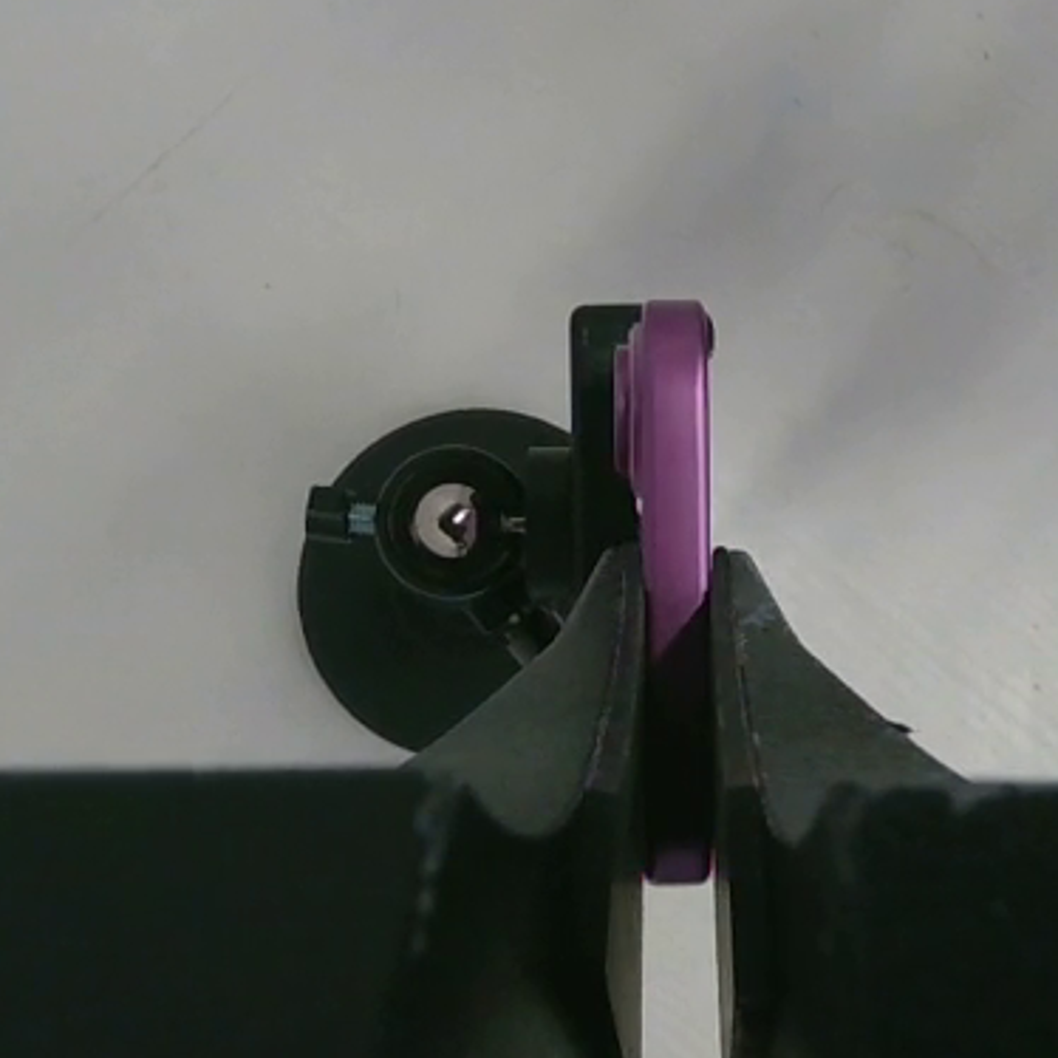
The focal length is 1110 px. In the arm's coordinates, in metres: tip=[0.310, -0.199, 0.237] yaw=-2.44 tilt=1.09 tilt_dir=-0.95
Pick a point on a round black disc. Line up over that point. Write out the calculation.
Round black disc: at (403, 657)
Spot straight below the gripper: (596, 634)
Offset right in the image ≈ -0.061 m
Offset up in the image ≈ -0.007 m
Image right, in the arm's axes = (cos(yaw), sin(yaw)) = (cos(-2.44), sin(-2.44)) = (-0.764, -0.645)
Image up, in the arm's axes = (-sin(yaw), cos(yaw)) = (0.645, -0.764)
Move = offset right · image right + offset up · image up = -0.061 · (-0.764, -0.645) + (-0.007) · (0.645, -0.764) = (0.042, 0.045) m
New position = tip + move = (0.310, -0.199) + (0.042, 0.045) = (0.352, -0.154) m
Length of the move = √(0.042² + 0.045²) = 0.062 m
Already lined up (within 0.02 m)? 0.062 ≥ 0.02, so no
